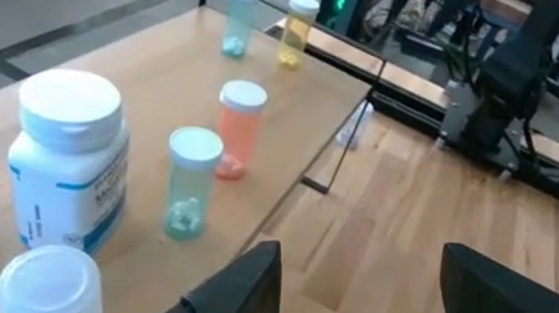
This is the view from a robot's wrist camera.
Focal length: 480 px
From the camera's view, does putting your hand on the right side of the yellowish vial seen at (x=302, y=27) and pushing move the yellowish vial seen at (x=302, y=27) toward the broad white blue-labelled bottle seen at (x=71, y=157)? Yes
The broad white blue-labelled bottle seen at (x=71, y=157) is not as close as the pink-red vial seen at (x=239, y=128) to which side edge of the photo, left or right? Right
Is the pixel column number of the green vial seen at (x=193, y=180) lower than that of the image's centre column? Yes
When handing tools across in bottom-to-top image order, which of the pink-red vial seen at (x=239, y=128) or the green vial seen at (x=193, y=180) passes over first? The green vial
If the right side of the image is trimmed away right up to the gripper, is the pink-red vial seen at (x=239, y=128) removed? No
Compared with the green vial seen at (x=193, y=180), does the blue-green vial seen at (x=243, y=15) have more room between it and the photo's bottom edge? Yes
